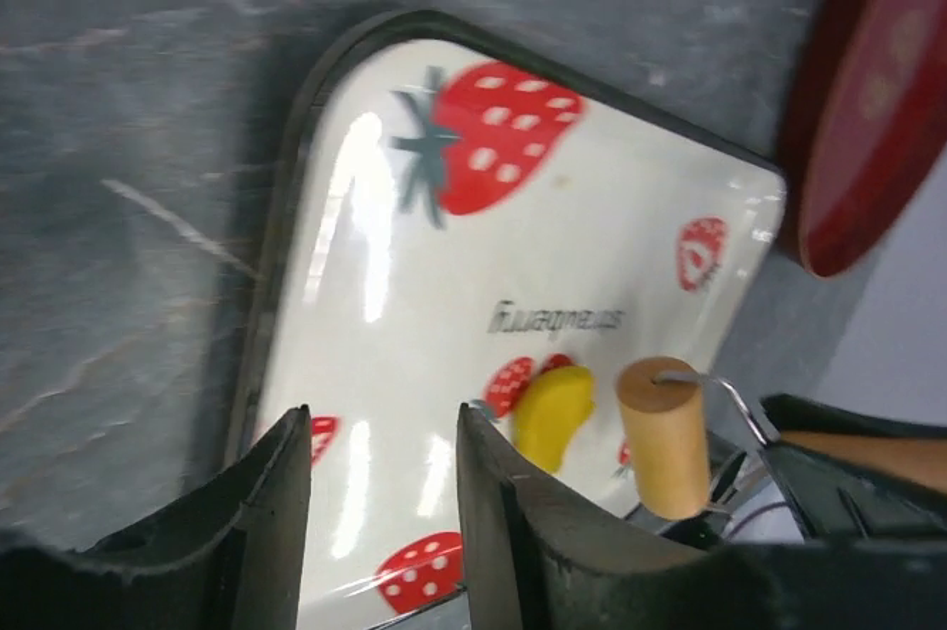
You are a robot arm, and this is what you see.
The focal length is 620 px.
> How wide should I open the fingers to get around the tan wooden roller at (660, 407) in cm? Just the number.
3.8
